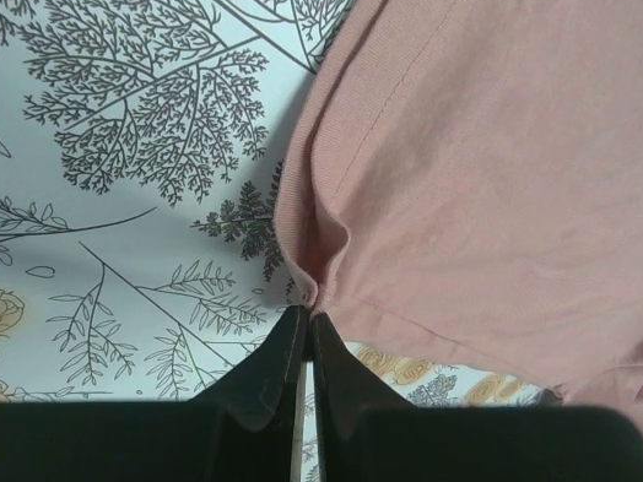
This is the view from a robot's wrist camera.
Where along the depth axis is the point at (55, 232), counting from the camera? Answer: 12.5 centimetres
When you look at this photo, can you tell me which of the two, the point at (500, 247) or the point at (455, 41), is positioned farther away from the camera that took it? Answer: the point at (500, 247)
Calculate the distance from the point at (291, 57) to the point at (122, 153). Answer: 5.1 centimetres
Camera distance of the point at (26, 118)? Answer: 10.7 centimetres
